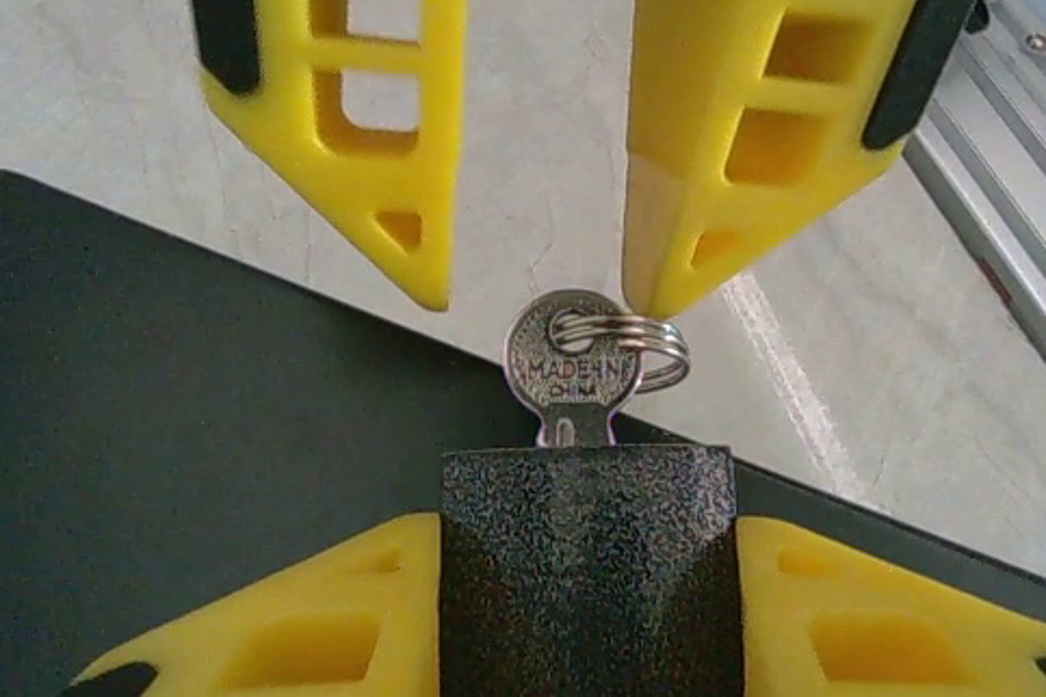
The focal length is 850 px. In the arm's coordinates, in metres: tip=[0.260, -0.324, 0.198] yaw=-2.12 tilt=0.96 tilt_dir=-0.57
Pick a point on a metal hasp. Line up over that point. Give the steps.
Metal hasp: pixel (592, 635)
Spot straight below the gripper: (594, 571)
Error right in the picture ~ -0.001 m
Error up in the picture ~ -0.008 m
Picture right, in the arm's axes = (cos(yaw), sin(yaw)) = (cos(-2.12), sin(-2.12)) = (-0.522, -0.853)
Picture up, in the arm's axes = (-sin(yaw), cos(yaw)) = (0.853, -0.522)
Move = error right * picture right + error up * picture up = -0.001 * (-0.522, -0.853) + (-0.008) * (0.853, -0.522) = (-0.006, 0.005) m
Target = tip + move = (0.260, -0.324) + (-0.006, 0.005) = (0.254, -0.319) m
Distance to move = sqrt((-0.006)**2 + 0.005**2) = 0.008 m
Lined up before moving (within 0.02 m)? 0.008 < 0.02, so yes
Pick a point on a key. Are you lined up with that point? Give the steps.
Key: pixel (579, 386)
Spot straight below the gripper: (594, 571)
Error right in the picture ~ -0.001 m
Error up in the picture ~ 0.019 m
Picture right, in the arm's axes = (cos(yaw), sin(yaw)) = (cos(-2.12), sin(-2.12)) = (-0.522, -0.853)
Picture up, in the arm's axes = (-sin(yaw), cos(yaw)) = (0.853, -0.522)
Move = error right * picture right + error up * picture up = -0.001 * (-0.522, -0.853) + 0.019 * (0.853, -0.522) = (0.017, -0.009) m
Target = tip + move = (0.260, -0.324) + (0.017, -0.009) = (0.277, -0.333) m
Distance to move = sqrt(0.017**2 + (-0.009)**2) = 0.019 m
Lined up (within 0.02 m)? 0.019 < 0.02, so yes
